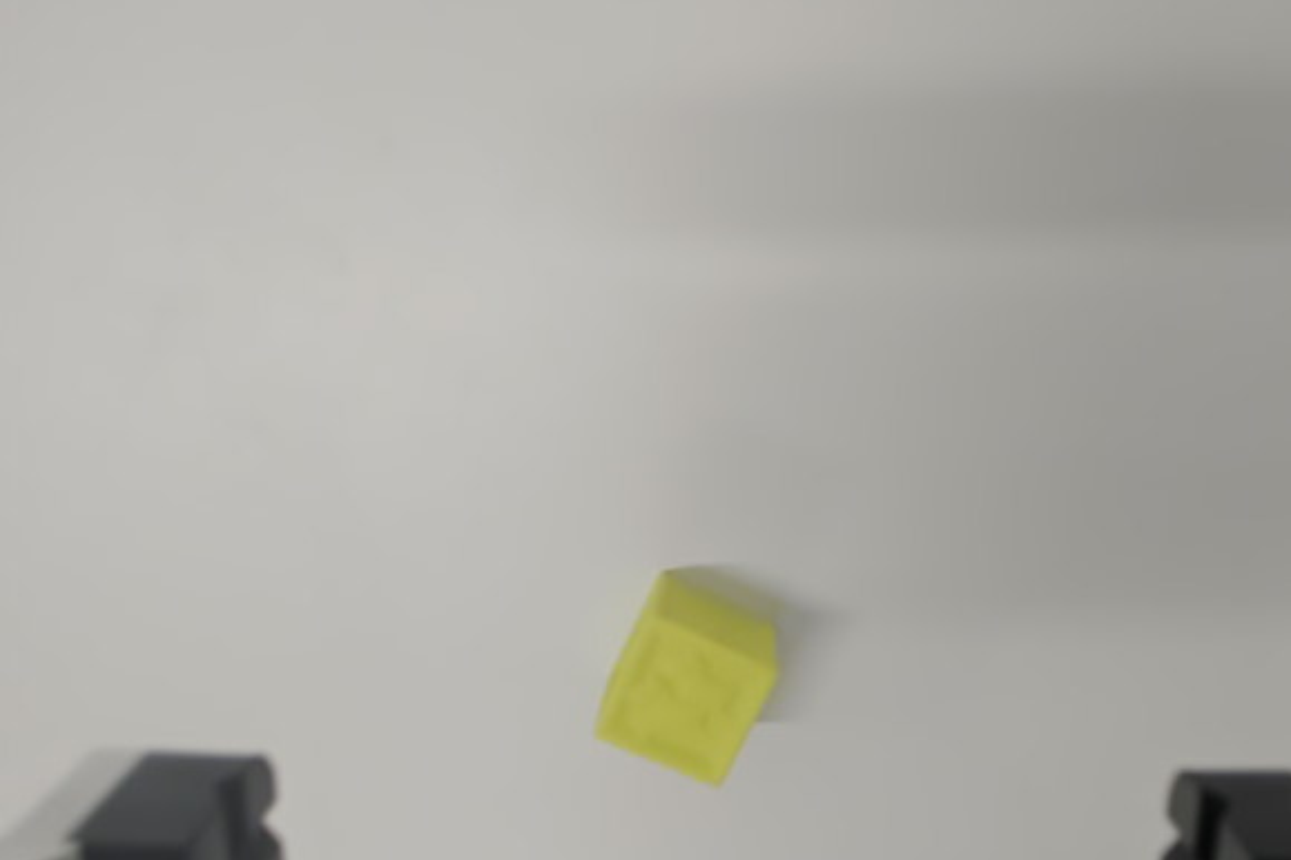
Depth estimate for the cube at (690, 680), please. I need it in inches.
Roughly 16.8 inches.
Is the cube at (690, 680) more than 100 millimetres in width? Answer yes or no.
No.
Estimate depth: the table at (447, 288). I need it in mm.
Roughly 441 millimetres.
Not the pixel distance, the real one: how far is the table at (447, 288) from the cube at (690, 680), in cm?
Roughly 17.9 centimetres.
